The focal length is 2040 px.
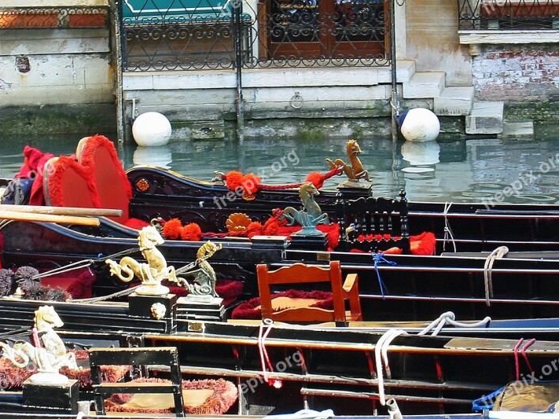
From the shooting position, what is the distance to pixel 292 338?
651cm

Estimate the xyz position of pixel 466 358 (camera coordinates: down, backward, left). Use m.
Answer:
(0.46, -6.32, -0.58)

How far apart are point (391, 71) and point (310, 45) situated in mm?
2238

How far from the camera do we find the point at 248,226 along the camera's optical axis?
1003 cm

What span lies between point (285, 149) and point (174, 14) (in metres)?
2.37

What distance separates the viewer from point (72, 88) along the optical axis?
21.6m

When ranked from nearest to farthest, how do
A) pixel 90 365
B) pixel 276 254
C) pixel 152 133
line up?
pixel 90 365
pixel 276 254
pixel 152 133

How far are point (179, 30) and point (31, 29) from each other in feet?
5.07

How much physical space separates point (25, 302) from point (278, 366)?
96cm

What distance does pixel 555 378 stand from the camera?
6.16 m

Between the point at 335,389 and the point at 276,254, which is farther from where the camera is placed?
the point at 276,254

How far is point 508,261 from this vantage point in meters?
8.22

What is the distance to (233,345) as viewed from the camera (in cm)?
660

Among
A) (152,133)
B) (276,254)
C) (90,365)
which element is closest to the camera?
(90,365)

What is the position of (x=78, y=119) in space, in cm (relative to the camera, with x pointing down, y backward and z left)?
(-94, -2141, 211)

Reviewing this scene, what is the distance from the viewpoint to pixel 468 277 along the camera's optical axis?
8.29 m

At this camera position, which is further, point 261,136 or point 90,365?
point 261,136

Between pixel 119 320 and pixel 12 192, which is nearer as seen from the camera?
pixel 119 320

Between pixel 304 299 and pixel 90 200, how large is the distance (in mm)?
1678

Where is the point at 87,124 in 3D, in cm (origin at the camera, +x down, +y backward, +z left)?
(-89, -2141, 201)

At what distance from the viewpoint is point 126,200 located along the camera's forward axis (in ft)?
33.8

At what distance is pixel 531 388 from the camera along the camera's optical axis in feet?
19.5

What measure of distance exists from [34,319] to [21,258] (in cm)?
202
